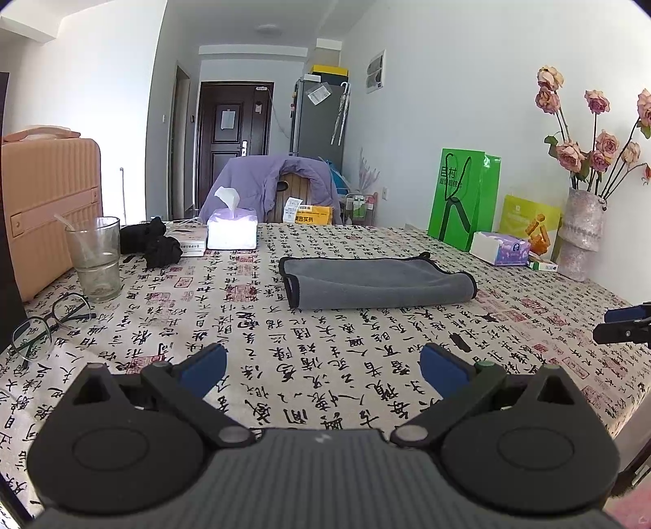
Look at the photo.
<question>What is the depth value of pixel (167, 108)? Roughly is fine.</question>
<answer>The depth is 2.8 m.</answer>
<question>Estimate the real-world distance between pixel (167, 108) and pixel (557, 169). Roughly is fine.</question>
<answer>Around 3.6 m, point to point.</answer>
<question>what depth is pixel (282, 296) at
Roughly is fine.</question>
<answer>About 0.4 m from the camera.</answer>
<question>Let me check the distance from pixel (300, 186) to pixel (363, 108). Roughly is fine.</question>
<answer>About 1.8 m.</answer>
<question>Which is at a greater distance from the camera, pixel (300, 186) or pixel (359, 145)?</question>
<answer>Pixel (359, 145) sits farther back.</answer>
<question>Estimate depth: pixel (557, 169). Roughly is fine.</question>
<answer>It's roughly 0.7 m from the lens.</answer>
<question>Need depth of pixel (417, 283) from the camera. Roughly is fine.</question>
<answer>It's roughly 0.5 m from the lens.</answer>
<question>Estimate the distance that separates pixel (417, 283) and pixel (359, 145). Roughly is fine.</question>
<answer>roughly 2.5 m</answer>
